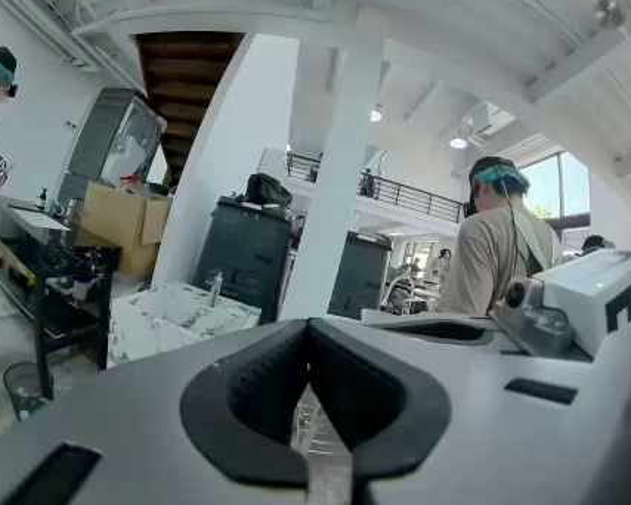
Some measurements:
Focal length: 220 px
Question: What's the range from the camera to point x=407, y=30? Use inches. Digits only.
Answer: 41.3

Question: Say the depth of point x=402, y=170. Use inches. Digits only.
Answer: 241.1

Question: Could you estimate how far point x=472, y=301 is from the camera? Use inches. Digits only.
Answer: 20.0

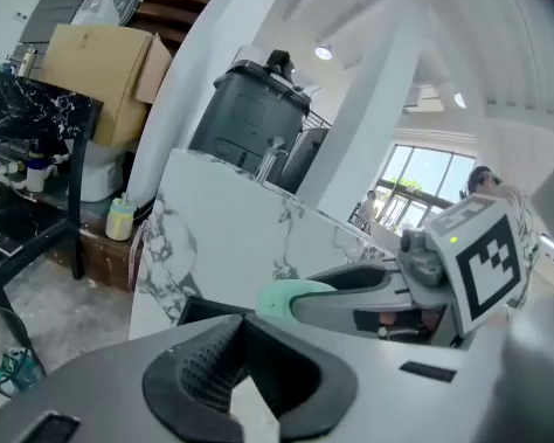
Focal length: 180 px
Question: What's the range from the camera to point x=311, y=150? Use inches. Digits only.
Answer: 49.1

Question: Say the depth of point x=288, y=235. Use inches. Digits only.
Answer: 10.5

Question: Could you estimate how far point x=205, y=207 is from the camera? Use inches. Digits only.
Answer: 8.3

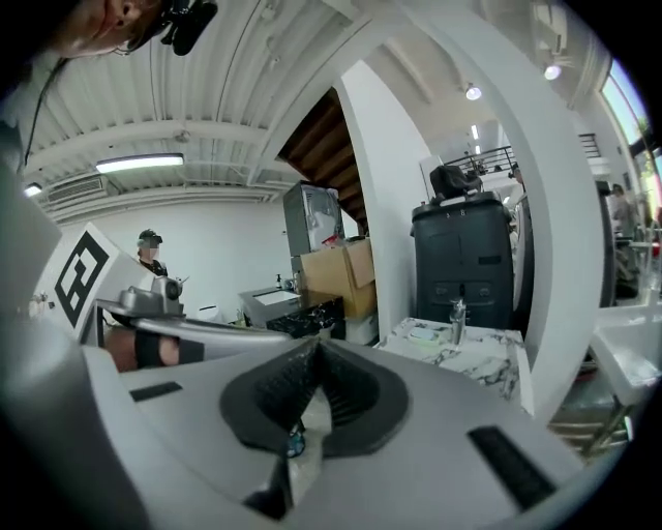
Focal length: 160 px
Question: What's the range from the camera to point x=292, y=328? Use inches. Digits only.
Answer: 29.2

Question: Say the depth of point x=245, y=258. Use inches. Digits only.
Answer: 110.7

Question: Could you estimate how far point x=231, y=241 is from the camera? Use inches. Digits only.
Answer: 105.0

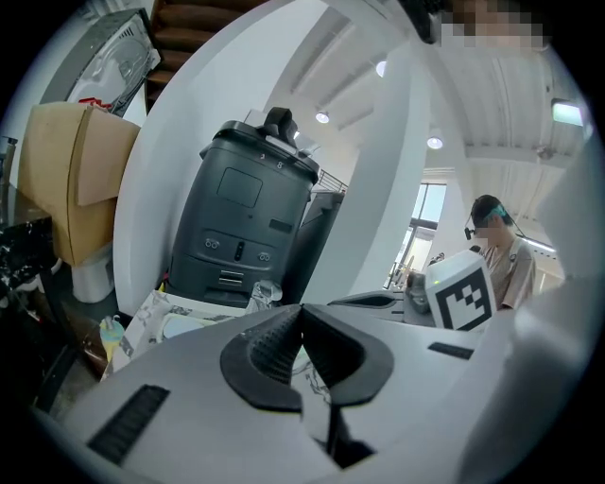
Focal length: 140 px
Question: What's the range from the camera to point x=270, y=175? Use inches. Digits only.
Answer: 21.9

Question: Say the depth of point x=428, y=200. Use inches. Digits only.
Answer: 187.7

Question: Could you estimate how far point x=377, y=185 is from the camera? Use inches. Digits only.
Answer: 18.5

